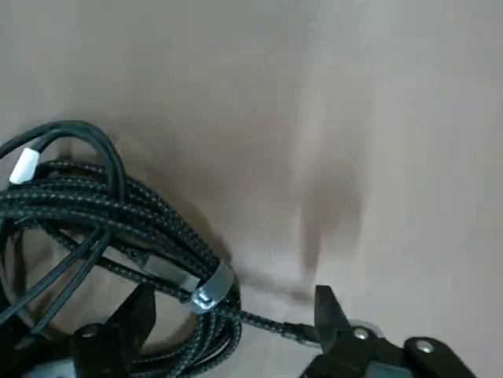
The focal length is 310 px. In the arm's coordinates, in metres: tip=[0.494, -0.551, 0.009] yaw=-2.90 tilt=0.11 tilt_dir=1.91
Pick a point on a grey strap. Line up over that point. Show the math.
Grey strap: pixel (212, 289)
Where the gripper would land: (237, 285)
Error right in the image: about -0.011 m
Error up in the image: about 0.006 m
Image right, in the arm's axes = (cos(yaw), sin(yaw)) = (cos(-2.90), sin(-2.90)) = (-0.971, -0.239)
Image up, in the arm's axes = (-sin(yaw), cos(yaw)) = (0.239, -0.971)
Move = error right * image right + error up * image up = -0.011 * (-0.971, -0.239) + 0.006 * (0.239, -0.971) = (0.012, -0.003) m
New position = tip + move = (0.494, -0.551) + (0.012, -0.003) = (0.506, -0.554) m
Distance to move = sqrt(0.012^2 + (-0.003)^2) = 0.012 m
Lined up before moving (within 0.02 m)? 0.012 < 0.02, so yes
